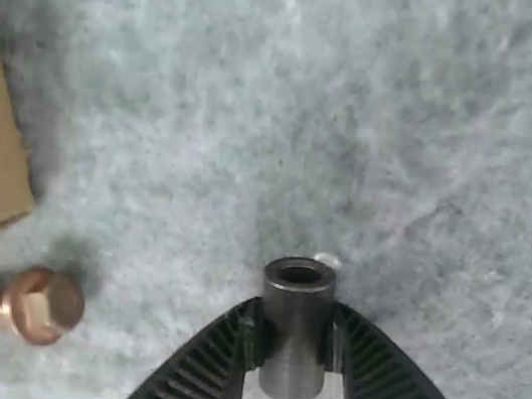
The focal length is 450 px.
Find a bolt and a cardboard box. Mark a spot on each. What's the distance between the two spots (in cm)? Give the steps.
Bolt: at (39, 306), depth ~ 11.1 cm
Cardboard box: at (13, 201), depth ~ 11.0 cm
Gap in the image plane ~ 2.6 cm
Depth gap = 11.1 - 11.0 = 0.1 cm
Distance = sqrt(gap in the image plane**2 + depth gap**2) = sqrt(2.6**2 + 0.1**2) = 2.6 cm
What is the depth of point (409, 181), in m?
0.113
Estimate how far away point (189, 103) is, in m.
0.111
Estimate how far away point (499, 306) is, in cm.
12.3
